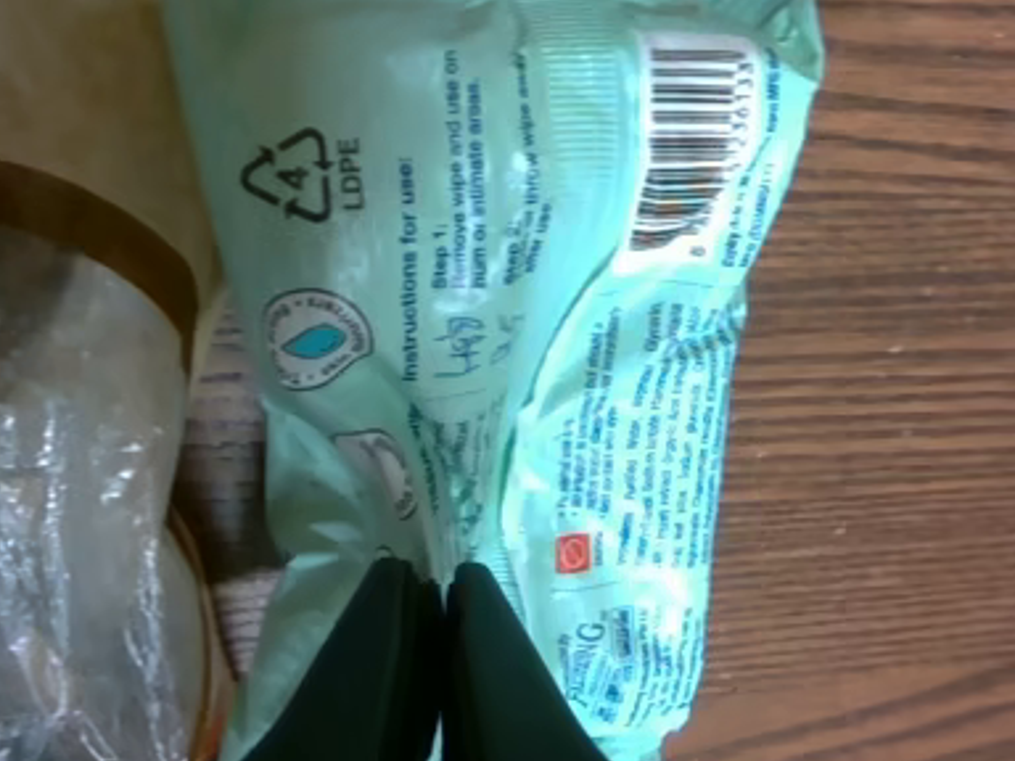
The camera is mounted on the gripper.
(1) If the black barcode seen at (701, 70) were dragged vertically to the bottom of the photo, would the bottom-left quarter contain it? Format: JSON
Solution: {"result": "no"}
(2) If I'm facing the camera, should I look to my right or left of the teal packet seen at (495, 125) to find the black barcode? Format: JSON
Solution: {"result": "left"}
